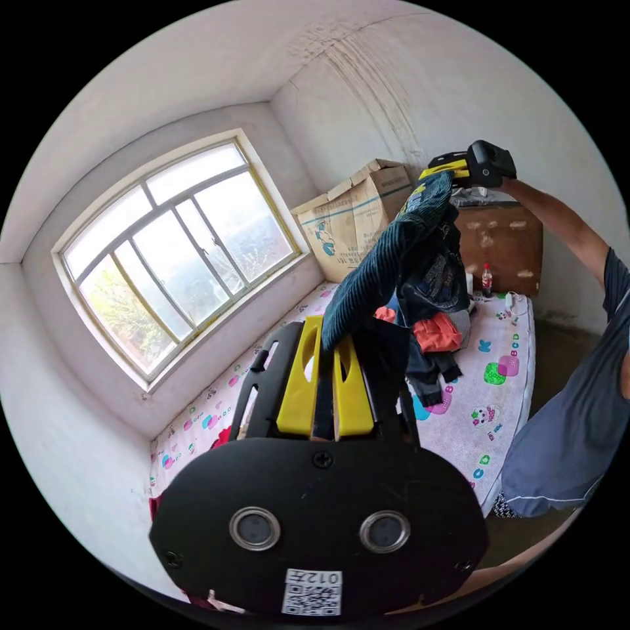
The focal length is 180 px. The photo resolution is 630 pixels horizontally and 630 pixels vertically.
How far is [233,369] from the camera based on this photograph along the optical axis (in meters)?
2.169

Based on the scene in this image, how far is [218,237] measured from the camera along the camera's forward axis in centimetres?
208.0

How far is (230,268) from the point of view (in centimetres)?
227.9

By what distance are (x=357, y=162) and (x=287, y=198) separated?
1054mm

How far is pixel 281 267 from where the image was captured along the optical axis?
270.4 centimetres

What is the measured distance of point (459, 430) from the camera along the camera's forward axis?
2.315 ft

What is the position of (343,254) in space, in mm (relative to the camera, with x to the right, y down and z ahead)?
(313, -772, 2097)

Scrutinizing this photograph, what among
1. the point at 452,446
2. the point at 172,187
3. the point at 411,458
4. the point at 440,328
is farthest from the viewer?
the point at 172,187

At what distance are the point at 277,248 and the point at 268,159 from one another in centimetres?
132.8

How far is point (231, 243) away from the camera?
2208 mm

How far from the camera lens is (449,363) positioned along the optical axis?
3.357 ft

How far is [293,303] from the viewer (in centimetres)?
274.6

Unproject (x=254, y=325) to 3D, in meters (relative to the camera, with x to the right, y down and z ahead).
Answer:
(-0.841, 0.065, 2.392)

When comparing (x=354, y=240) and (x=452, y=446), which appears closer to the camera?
(x=452, y=446)

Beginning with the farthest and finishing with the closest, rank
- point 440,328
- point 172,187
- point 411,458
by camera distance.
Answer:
point 172,187, point 440,328, point 411,458

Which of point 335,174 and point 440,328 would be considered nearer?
point 440,328

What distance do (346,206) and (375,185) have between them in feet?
1.706

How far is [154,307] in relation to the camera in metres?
1.717

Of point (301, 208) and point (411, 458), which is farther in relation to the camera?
point (301, 208)

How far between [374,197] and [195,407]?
3.042 metres

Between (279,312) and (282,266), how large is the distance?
0.710 m

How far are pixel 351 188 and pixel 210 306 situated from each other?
2189 mm

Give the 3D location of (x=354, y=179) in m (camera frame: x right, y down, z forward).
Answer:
(0.340, -1.292, 1.394)
